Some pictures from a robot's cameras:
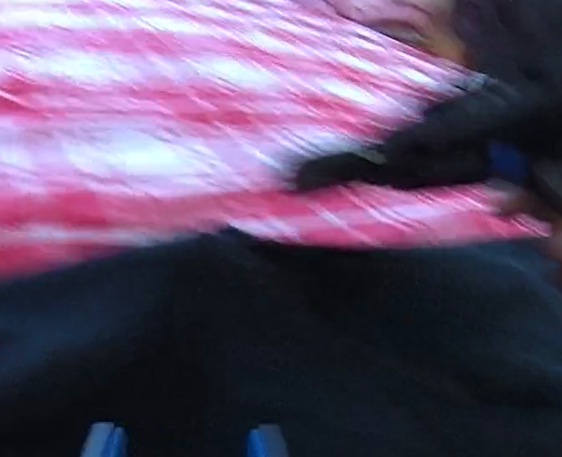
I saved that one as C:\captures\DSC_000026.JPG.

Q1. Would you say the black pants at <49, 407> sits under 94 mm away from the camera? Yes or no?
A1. no

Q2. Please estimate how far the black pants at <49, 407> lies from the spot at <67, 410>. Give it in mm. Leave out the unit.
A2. 5

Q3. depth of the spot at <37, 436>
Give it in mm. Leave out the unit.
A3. 118

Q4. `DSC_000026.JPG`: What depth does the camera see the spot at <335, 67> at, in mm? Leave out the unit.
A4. 715

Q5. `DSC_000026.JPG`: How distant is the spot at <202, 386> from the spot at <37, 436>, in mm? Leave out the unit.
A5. 57

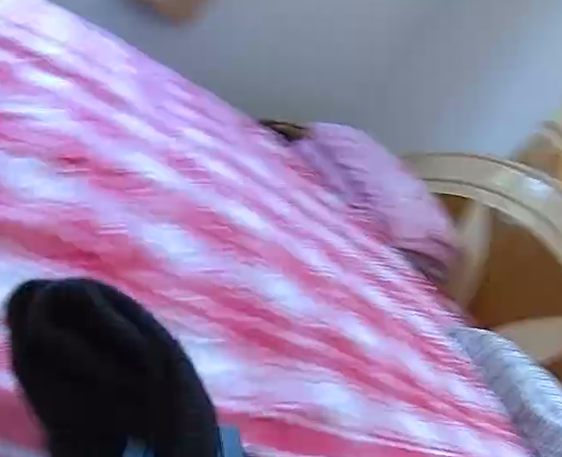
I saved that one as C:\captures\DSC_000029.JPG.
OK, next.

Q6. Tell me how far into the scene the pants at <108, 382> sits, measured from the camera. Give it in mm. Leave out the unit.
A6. 111

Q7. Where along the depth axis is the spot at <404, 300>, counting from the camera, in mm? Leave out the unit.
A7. 1054

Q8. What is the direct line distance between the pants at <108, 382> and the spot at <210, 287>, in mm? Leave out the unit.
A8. 380

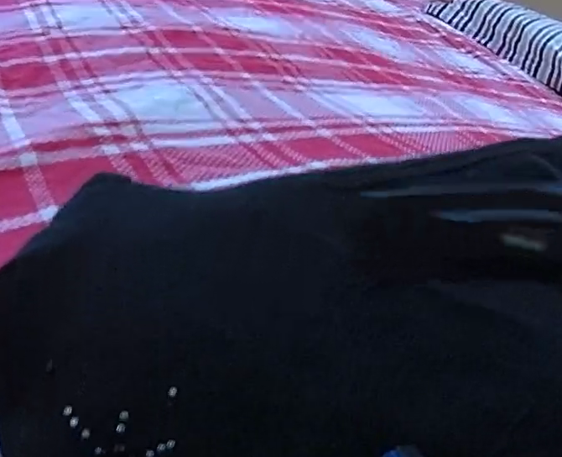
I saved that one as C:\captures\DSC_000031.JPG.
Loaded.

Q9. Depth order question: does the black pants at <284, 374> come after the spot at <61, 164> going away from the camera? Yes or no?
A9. no

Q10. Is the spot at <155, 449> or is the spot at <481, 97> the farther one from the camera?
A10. spot at <481, 97>

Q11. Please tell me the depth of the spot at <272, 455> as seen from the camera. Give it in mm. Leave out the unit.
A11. 110

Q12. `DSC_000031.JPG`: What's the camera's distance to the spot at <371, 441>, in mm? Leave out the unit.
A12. 118

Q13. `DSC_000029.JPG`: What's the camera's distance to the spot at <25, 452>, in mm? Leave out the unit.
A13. 203

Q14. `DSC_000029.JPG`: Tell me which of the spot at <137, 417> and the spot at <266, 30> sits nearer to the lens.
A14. spot at <137, 417>

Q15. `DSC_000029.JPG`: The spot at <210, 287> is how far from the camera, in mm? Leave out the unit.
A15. 490

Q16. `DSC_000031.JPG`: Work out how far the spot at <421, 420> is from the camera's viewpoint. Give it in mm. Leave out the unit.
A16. 125

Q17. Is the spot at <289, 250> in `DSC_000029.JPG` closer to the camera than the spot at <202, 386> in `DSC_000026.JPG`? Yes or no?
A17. no

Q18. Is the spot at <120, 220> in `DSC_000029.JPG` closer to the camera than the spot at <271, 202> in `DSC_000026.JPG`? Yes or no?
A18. no

